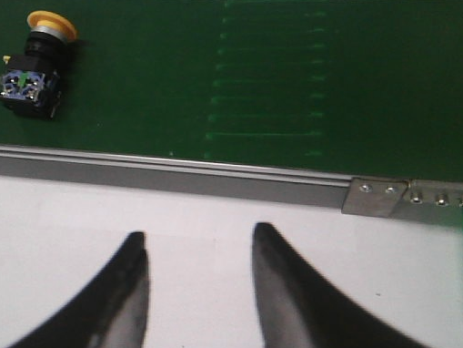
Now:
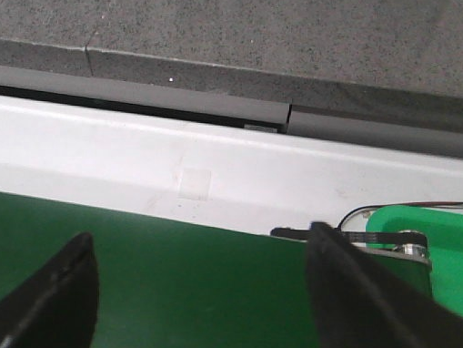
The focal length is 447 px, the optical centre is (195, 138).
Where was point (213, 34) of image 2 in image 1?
out of view
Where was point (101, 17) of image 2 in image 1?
out of view
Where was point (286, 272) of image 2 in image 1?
[362, 25]
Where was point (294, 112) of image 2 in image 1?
out of view
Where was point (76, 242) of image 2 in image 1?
on the gripper
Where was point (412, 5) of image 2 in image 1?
out of view
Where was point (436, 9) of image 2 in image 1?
out of view
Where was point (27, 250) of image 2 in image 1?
[113, 38]
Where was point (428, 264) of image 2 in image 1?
out of view
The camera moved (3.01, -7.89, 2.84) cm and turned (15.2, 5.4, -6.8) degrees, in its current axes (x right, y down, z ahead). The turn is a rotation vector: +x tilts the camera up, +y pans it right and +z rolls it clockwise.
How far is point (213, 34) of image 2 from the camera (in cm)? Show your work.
In image 1: out of view, so can't triangulate
Depth by eye ~ 49.9 cm
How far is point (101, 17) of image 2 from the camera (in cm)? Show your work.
In image 1: out of view, so can't triangulate
Depth by eye ~ 51.9 cm
